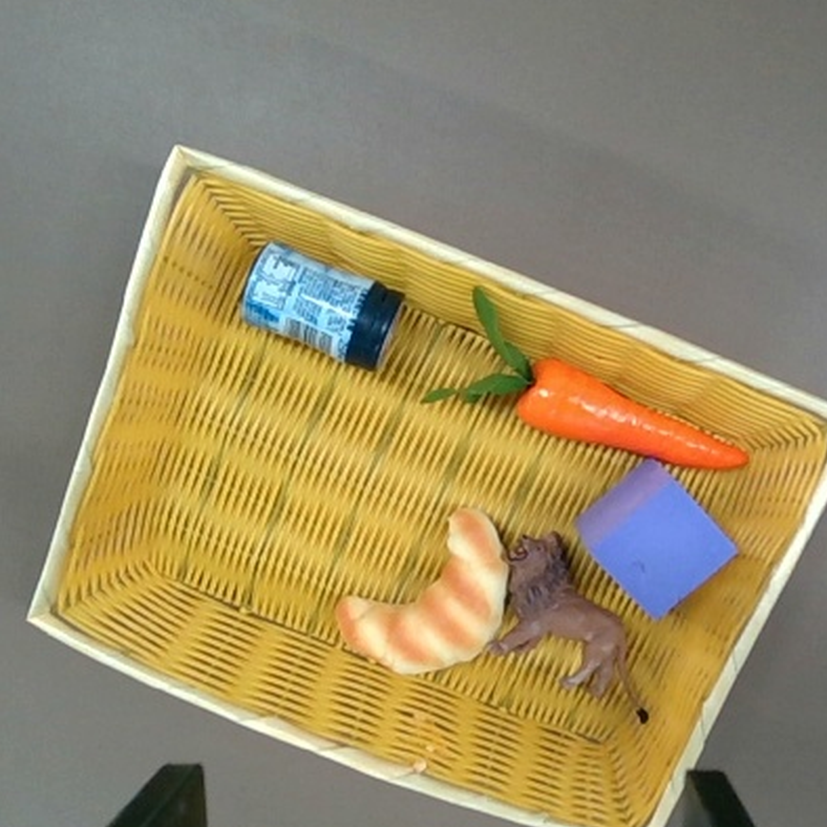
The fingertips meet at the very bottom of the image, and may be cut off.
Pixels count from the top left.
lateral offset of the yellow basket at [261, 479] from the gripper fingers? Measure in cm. 13.8 cm left
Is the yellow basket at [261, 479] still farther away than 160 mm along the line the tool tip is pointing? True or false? true
